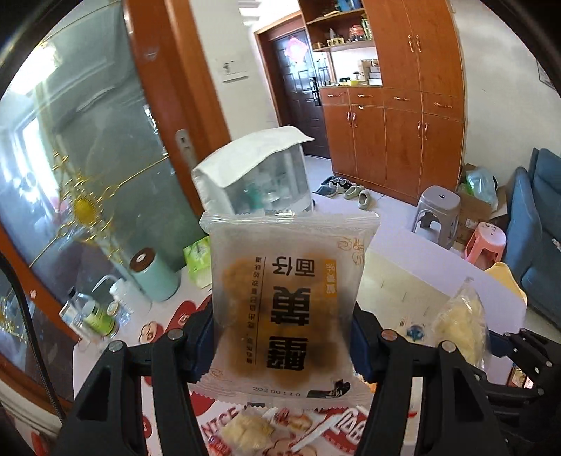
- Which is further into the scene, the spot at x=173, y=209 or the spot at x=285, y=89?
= spot at x=285, y=89
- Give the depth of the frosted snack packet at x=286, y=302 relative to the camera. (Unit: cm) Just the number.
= 9
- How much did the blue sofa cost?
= The photo gives no way to tell what the sofa cost.
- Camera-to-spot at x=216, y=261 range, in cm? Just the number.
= 10
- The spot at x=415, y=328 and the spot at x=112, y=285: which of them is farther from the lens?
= spot at x=112, y=285
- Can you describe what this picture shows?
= A clear plastic bag with a black label of Chinese characters is held between two black gripper jaws above a cluttered table, with wooden cabinets, stools and a blue sofa in the room around it.
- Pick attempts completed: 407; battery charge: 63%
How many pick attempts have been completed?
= 407 pick attempts
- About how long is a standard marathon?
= About 42.2 kilometres
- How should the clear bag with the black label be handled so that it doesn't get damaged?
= Hold it gently and evenly without squeezing hard, since the thin plastic could tear or its contents could get crushed.
